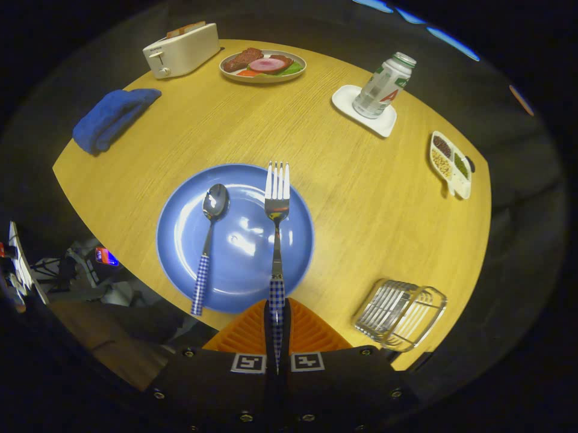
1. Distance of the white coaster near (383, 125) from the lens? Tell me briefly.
Somewhere near 13.5 inches.
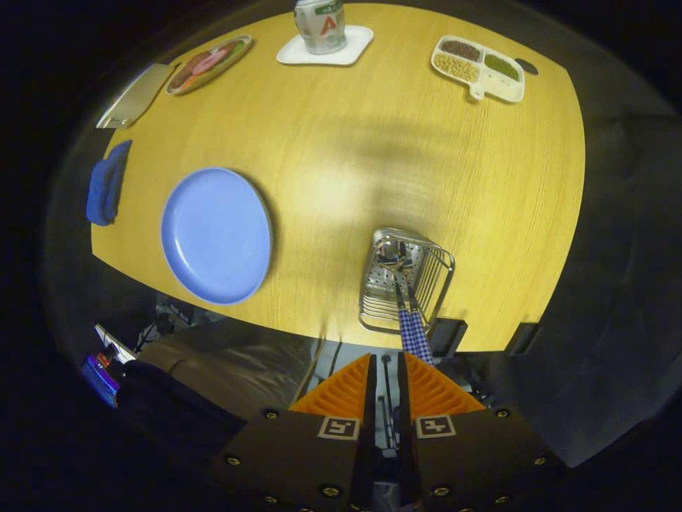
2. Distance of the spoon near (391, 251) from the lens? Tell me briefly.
Somewhere near 11.4 inches.
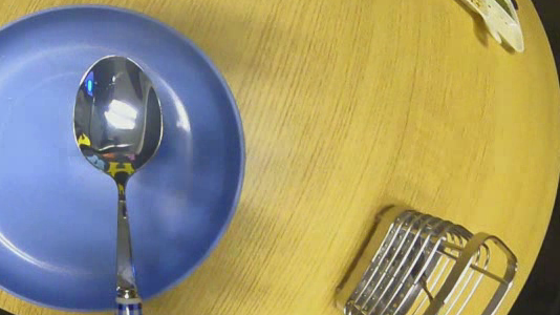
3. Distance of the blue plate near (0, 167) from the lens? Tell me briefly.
Somewhere near 6.6 inches.
